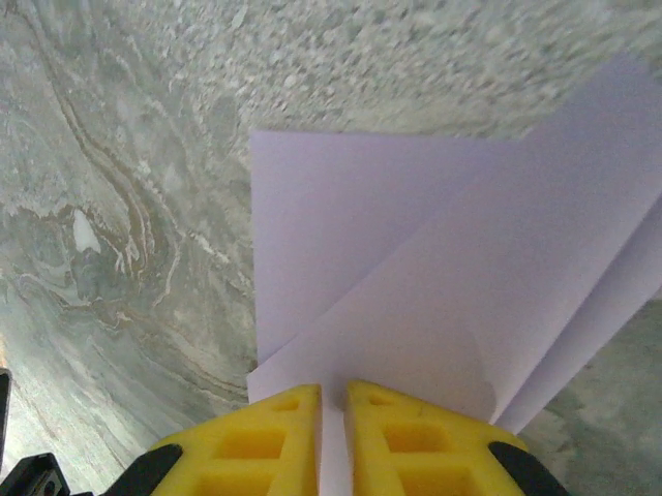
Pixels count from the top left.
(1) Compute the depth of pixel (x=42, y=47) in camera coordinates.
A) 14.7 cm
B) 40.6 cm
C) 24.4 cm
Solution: A) 14.7 cm
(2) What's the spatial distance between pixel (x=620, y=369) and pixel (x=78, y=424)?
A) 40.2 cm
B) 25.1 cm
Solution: B) 25.1 cm
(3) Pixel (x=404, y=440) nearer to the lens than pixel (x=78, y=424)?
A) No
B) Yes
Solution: B) Yes
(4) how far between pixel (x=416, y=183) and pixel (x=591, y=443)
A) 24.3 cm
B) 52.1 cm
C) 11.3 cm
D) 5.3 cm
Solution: D) 5.3 cm
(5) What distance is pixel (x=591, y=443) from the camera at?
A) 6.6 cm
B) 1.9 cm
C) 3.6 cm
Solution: A) 6.6 cm
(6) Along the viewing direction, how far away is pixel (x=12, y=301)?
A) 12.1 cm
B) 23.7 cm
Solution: B) 23.7 cm
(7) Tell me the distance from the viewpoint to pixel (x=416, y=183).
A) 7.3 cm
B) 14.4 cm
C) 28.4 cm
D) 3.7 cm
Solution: A) 7.3 cm
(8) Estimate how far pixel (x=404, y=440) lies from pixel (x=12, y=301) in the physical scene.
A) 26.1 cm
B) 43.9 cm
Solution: A) 26.1 cm
